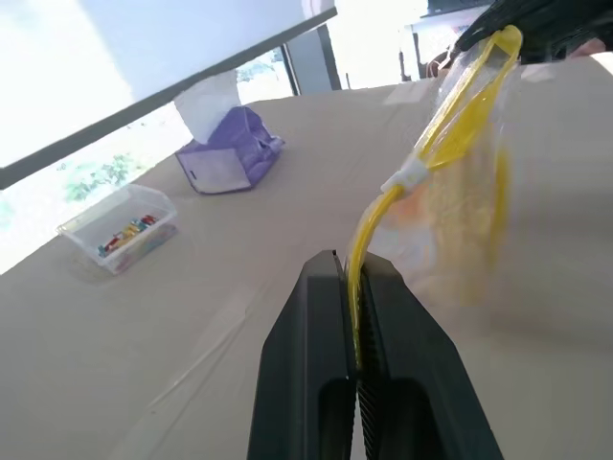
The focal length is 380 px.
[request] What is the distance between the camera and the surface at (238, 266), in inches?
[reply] 14.0in
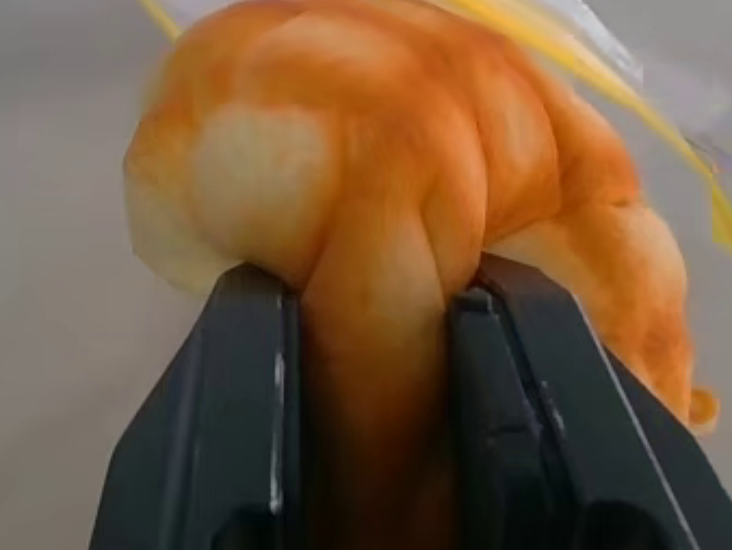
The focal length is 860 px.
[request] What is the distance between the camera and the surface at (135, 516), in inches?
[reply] 2.4in
